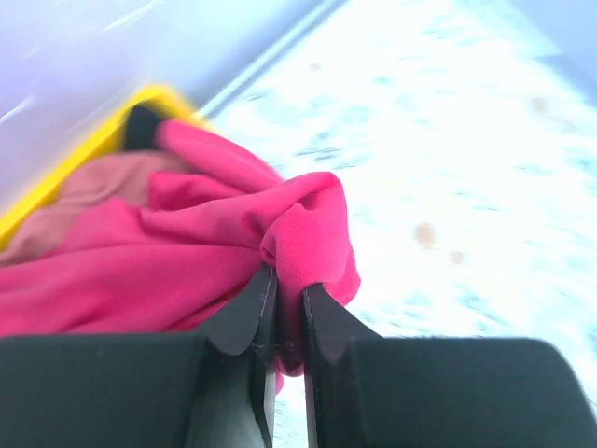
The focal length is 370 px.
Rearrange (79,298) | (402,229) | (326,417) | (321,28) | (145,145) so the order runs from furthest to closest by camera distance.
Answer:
(321,28) > (402,229) > (145,145) > (79,298) > (326,417)

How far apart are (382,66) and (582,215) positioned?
266 millimetres

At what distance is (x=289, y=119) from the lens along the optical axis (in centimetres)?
39.4

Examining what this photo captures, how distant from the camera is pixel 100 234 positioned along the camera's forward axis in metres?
0.236

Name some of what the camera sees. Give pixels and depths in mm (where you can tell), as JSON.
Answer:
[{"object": "floral table cover", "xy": [448, 140], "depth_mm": 394}, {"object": "yellow bin", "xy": [89, 140], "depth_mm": 324}, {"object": "salmon-pink t-shirt", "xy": [89, 191], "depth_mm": 313}, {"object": "magenta-red t-shirt", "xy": [177, 266]}]

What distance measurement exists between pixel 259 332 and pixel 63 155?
31.5cm

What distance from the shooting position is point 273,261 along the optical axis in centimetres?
13.1

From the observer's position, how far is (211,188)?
0.764 feet

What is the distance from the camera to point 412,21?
0.415 meters

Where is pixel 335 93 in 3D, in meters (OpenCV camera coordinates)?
(0.048, -0.146, 0.399)

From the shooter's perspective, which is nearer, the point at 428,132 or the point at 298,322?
the point at 298,322

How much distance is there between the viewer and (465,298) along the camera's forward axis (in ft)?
1.207

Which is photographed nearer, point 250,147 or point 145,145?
point 145,145

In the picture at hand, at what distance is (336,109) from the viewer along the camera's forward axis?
0.396 meters

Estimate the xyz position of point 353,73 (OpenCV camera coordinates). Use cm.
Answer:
(6.9, -17.0, 40.3)

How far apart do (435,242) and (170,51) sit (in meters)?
0.312

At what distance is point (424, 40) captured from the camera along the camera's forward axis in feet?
1.349

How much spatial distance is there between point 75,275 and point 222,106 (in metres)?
0.241
